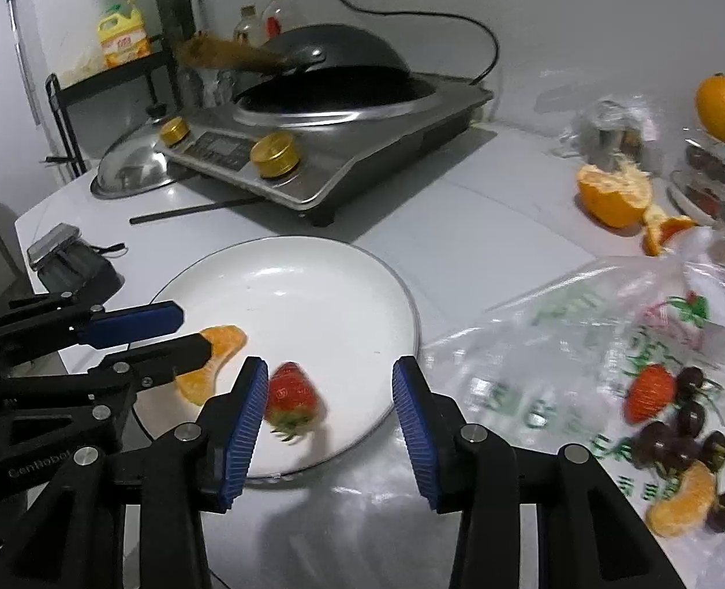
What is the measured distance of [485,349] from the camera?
8.02 inches

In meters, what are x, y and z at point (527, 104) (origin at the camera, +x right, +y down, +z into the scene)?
(0.298, -0.323, 0.510)

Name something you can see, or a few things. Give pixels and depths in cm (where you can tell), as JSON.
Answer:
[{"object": "black wok", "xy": [335, 61], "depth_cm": 39.5}, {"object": "torn-open orange peel", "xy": [615, 197], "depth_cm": 28.4}, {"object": "white countertop", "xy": [451, 205], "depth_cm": 35.7}, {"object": "whole orange", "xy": [723, 109]}]

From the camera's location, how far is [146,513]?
48 millimetres

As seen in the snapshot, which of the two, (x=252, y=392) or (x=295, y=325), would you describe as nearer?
(x=252, y=392)

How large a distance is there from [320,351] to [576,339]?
0.531 ft

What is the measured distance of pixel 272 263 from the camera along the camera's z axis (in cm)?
26.7

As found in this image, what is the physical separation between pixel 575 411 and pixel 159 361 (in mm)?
231

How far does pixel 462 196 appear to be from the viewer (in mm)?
370

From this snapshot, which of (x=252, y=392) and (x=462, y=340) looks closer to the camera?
(x=252, y=392)

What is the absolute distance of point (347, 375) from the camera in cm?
20.8

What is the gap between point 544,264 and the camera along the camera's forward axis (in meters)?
0.286

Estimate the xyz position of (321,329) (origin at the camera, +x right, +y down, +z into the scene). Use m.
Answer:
(-0.027, 0.023, 0.235)

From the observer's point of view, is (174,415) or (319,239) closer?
(174,415)

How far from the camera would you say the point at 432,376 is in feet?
0.679

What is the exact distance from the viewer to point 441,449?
77mm

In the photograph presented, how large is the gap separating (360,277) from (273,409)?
4.41 inches

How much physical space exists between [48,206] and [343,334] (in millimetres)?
658
